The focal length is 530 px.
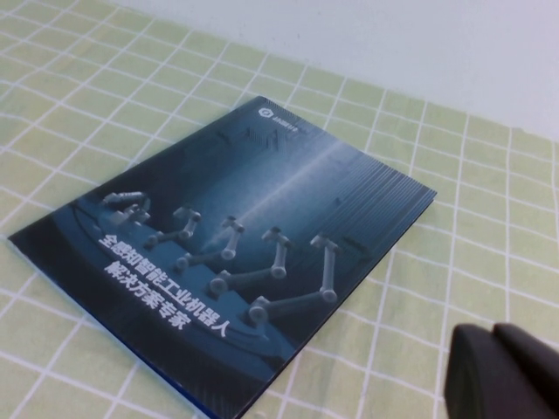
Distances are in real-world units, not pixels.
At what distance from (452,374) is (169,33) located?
22.89 inches

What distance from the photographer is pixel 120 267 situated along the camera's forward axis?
381 mm

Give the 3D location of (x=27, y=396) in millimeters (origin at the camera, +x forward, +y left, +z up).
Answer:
(314, 147, -103)

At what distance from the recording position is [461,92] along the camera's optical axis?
594 millimetres

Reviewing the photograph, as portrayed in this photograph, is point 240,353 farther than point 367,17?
No

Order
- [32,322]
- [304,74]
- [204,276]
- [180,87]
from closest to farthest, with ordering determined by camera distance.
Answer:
1. [32,322]
2. [204,276]
3. [180,87]
4. [304,74]

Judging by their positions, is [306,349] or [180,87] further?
[180,87]

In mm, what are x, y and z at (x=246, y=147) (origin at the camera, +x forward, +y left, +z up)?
(498, 30, 70)

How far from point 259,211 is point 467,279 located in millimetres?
179

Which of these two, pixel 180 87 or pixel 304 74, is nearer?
pixel 180 87

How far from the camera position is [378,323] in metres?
0.390

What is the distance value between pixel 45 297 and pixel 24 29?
1.154 ft

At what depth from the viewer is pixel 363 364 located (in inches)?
14.36

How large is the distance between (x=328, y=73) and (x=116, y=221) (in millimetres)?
328

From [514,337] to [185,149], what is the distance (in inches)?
16.01

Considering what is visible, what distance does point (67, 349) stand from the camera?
1.107ft

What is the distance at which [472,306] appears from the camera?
0.415 metres

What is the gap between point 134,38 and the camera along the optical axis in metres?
0.595

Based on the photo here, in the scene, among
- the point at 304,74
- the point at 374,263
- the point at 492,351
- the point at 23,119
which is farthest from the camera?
the point at 304,74

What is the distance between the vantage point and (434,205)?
19.28 inches

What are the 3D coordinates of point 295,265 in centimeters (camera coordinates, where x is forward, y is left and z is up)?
(41.0, -1.4, -3.5)

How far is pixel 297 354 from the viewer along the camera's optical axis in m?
0.361

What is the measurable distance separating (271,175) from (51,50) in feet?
0.906
